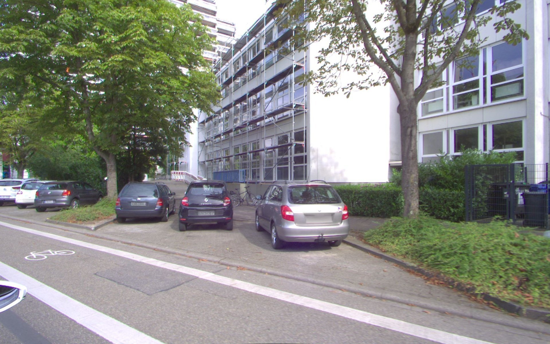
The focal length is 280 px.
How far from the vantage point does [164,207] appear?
1012 centimetres

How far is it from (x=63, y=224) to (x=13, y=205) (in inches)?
431

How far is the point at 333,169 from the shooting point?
51.8ft

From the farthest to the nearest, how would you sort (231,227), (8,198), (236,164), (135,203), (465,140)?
(236,164) → (465,140) → (8,198) → (135,203) → (231,227)

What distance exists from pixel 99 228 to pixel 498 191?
1390 centimetres

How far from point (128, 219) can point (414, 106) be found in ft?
34.4

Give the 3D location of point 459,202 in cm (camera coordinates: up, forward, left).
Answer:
(-83, 964, -632)

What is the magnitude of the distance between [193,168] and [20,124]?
1430 cm

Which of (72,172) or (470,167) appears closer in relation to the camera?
(470,167)

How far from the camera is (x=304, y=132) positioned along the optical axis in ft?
49.5

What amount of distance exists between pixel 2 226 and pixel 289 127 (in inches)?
517

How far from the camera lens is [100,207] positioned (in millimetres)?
11712

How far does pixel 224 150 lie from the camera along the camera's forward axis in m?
26.4

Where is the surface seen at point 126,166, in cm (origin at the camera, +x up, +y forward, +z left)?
(74, 2074, 1100)

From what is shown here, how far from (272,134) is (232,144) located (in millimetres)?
6988

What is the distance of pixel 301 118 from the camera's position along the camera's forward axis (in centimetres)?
1571

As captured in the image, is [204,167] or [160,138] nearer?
[160,138]

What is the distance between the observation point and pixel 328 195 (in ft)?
21.6

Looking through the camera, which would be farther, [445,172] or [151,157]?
[151,157]

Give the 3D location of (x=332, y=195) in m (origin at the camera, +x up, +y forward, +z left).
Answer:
(-0.42, 6.60, -1.34)

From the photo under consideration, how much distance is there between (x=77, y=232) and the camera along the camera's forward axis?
858 centimetres

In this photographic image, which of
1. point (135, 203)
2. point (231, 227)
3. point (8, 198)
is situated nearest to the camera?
point (231, 227)

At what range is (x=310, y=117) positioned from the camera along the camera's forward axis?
15061mm
